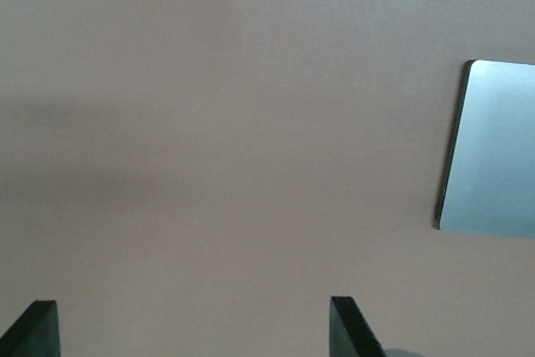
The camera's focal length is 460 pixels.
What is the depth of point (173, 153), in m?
0.543
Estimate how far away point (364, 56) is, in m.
0.522
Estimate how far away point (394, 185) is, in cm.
55.7
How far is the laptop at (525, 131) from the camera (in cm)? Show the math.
Physical size ≈ 21.2 cm
Edge pixels: (518, 236), (531, 65)
Apparent size = √((531 − 518)² + (236 − 65)²) = 171 px
Depth = focal length × physical size ÷ apparent size = 460 × 21.2 ÷ 171 = 57.0 cm
